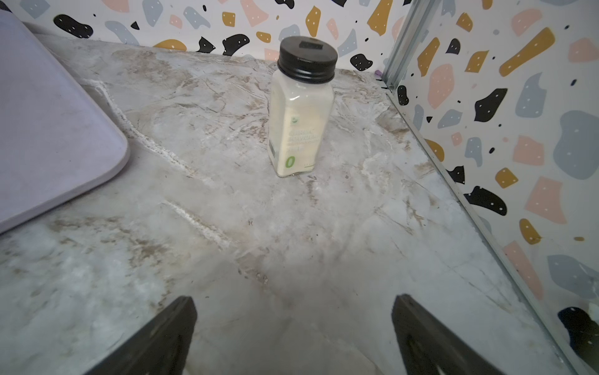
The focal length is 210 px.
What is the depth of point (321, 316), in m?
0.146
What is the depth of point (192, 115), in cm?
24.9
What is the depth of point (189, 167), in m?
0.204
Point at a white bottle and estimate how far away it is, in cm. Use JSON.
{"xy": [302, 95], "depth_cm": 15.2}
